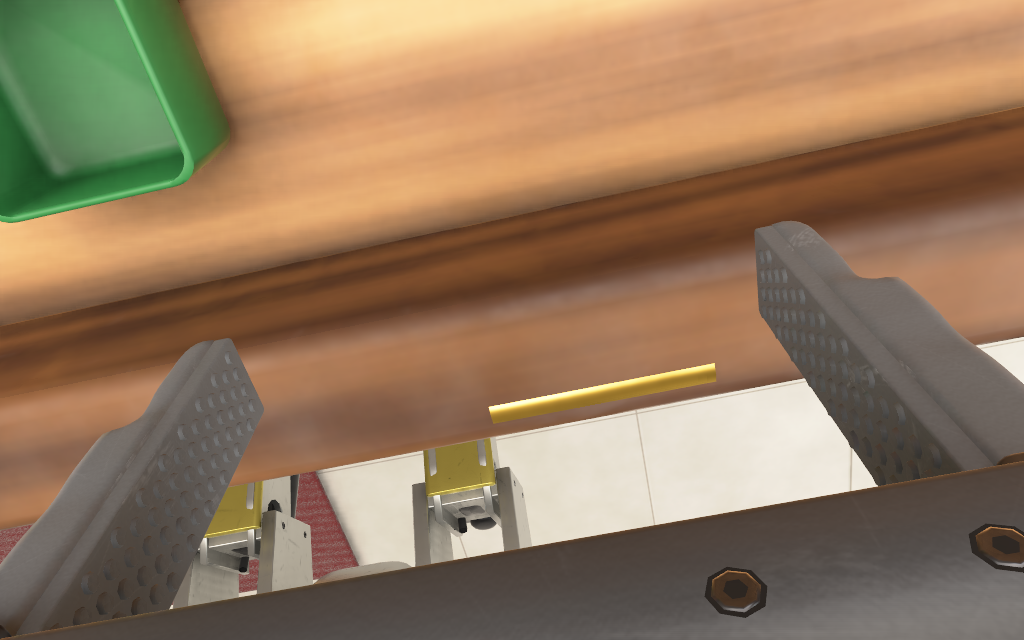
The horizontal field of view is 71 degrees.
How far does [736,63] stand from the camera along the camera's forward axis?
10.81 inches

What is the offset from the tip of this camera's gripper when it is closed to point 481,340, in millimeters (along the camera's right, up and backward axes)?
(-6, -6, -86)

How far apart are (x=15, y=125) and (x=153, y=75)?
3.34 inches

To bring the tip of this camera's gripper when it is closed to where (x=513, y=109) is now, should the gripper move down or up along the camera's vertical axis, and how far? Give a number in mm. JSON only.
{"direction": "up", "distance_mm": 84}

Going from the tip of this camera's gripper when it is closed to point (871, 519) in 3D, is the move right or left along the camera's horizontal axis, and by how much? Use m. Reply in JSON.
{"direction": "right", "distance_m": 0.034}

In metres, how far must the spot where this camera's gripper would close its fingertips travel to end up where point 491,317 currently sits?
0.083

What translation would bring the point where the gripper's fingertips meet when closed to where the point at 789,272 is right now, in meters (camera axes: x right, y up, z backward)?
(0.053, 0.009, 0.027)

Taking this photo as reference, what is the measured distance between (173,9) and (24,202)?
0.295ft

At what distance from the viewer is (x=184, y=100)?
0.801 ft

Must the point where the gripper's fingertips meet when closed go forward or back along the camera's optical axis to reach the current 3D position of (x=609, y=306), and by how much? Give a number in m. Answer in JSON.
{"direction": "forward", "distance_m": 0.081}

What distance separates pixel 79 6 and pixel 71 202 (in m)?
0.072

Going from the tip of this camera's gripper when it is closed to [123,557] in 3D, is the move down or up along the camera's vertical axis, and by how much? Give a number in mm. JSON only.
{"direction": "down", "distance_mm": 35}

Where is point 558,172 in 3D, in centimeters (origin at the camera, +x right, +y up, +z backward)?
(1.9, 6.1, -29.4)

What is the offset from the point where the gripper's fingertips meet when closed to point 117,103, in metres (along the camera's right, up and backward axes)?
(-0.147, 0.084, -0.120)

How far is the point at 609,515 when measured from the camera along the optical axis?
5.379ft

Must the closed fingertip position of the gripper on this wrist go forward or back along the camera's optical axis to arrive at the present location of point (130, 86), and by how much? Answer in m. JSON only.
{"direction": "forward", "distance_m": 0.117}

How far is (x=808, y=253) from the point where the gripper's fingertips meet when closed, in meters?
0.063

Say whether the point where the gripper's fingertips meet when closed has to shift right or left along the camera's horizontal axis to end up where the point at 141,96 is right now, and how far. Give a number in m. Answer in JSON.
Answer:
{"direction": "left", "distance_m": 0.138}

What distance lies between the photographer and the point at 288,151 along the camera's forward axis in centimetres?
28.7

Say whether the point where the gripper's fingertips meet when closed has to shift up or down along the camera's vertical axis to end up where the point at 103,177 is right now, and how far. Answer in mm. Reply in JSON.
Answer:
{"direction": "up", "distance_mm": 56}
